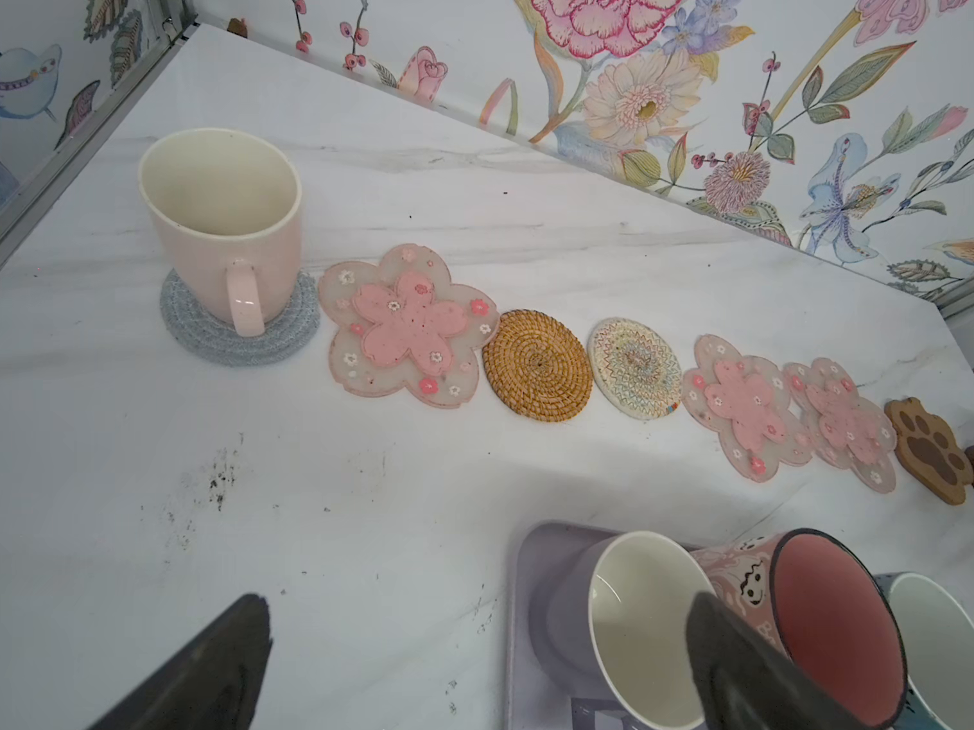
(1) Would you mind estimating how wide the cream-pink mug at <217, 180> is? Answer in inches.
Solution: 3.1 in
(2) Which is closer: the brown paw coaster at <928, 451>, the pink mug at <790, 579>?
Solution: The pink mug
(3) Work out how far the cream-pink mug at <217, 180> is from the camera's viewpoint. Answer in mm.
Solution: 274 mm
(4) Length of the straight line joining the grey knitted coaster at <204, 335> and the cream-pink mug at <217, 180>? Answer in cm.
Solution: 9.9 cm
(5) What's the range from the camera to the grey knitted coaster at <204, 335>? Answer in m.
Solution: 0.306 m
